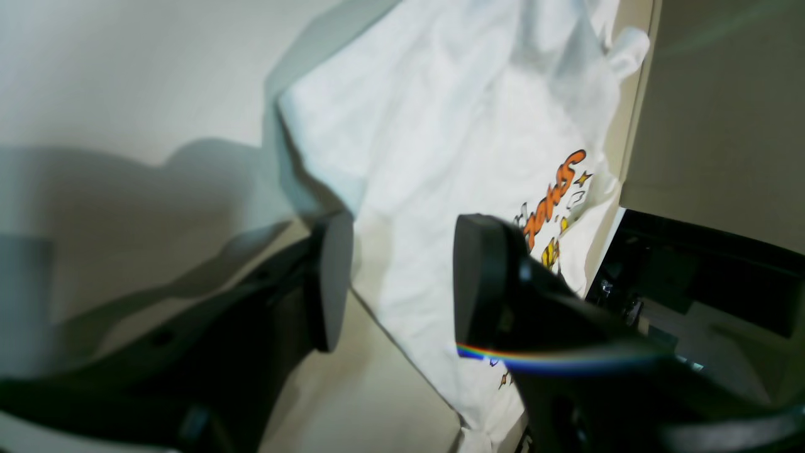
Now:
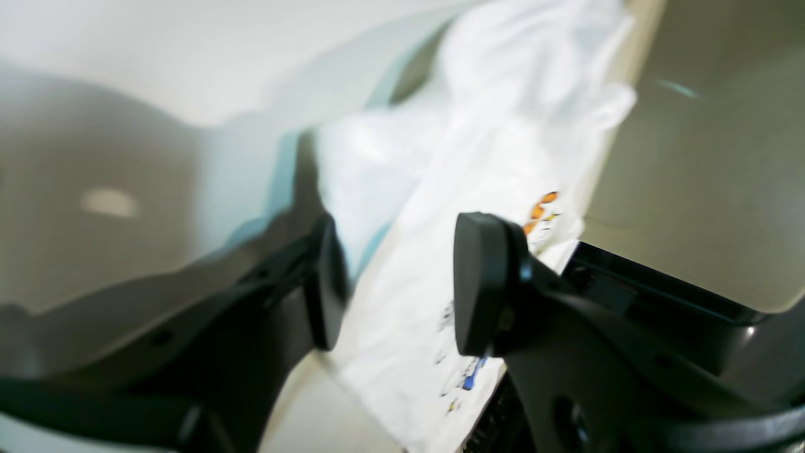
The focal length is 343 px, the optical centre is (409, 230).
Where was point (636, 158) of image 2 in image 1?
[677, 112]
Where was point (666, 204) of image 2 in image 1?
[718, 156]
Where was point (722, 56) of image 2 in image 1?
out of view
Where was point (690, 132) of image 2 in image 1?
[735, 74]
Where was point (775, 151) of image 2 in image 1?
out of view
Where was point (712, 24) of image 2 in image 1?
out of view
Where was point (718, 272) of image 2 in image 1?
[786, 223]
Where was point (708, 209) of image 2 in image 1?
[766, 155]
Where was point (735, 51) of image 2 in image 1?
out of view
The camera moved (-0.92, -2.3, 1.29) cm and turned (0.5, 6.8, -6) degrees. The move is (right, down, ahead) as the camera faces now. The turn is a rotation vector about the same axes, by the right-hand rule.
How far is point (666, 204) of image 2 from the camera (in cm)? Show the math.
In image 1: (718, 156)
Lens distortion: small
Corrected for the turn = (718, 156) rotated by (-0.5, -6.8, 6) degrees = (656, 193)
Disparity in y = 193 - 204 = -11 px
Pixels from centre = 193 - 230 = -37 px
Depth = (focal length * move down - pixels from centre * move ahead) / disparity = (343 * (-2.3) - (-37) * 1.29) / (-11) = (-788.9 - (-47.73)) / (-11) = -741.17 / (-11) = 67.4 cm
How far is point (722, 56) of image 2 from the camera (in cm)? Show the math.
In image 1: out of view, so can't triangulate
Depth by eye ≈ 51.8 cm
